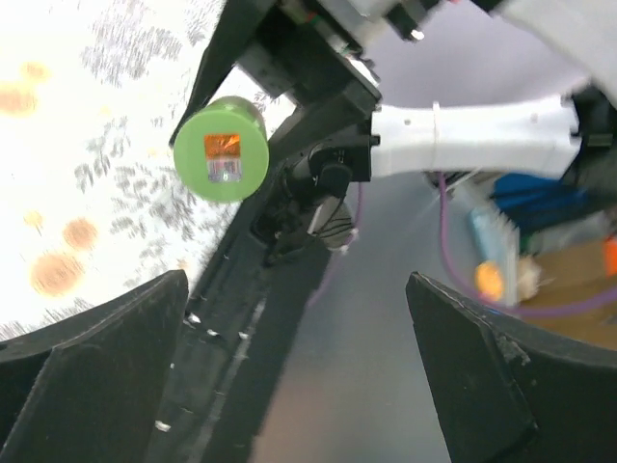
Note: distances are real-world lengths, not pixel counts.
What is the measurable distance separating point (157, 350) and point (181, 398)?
26.5cm

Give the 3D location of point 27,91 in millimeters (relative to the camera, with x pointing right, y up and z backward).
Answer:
(-261, 137, -357)

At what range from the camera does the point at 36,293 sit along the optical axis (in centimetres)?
30.9

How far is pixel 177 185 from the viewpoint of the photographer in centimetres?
41.6

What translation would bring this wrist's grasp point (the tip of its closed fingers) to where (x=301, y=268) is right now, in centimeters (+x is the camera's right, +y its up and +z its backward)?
(0.2, -2.4, -32.7)

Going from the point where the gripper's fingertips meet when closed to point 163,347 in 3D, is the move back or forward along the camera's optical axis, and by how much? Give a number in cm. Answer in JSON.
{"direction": "back", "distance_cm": 2.5}

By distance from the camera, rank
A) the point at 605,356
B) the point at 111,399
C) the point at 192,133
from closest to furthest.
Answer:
the point at 605,356
the point at 111,399
the point at 192,133

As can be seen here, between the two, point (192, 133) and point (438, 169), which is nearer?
point (192, 133)

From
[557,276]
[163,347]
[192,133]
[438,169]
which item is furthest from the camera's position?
[557,276]

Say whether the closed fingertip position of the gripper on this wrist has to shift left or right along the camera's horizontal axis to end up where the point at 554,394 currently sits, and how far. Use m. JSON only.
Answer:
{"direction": "right", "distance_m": 0.044}

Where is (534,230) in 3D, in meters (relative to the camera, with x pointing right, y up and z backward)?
(1.286, 0.027, -2.063)

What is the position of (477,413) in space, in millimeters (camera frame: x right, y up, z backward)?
(43, -43, -91)

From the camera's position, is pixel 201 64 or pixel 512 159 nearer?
pixel 201 64

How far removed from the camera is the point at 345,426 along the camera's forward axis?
1.440ft

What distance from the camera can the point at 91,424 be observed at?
0.271 feet

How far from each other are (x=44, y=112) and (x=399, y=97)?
551 mm

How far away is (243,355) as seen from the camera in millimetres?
395

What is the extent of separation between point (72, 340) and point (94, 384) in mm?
12

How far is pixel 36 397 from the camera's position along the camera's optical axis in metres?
0.066

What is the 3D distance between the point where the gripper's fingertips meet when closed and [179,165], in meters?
0.096

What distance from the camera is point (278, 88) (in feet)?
0.880

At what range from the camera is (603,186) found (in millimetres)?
365

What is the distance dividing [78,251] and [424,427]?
1.560ft

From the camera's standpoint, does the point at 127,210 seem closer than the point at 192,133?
No

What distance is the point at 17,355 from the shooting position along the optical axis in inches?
2.68

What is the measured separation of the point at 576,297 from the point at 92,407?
84.36 inches
